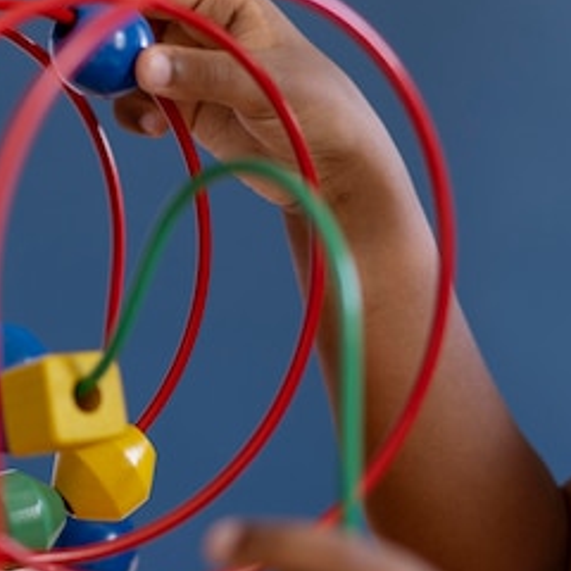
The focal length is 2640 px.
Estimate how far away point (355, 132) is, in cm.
80.6
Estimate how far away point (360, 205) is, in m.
0.824
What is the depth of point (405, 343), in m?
0.837
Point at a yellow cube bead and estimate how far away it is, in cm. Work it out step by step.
Pixel: (58, 403)
Edges: (3, 408), (122, 398)
Size in the image = √((122 - 3)² + (408 - 398)²) = 119 px
Real size ≈ 2.9 cm
Distance from the camera = focal length · real size / size in the image = 2640 · 2.9 / 119 = 64.3 cm
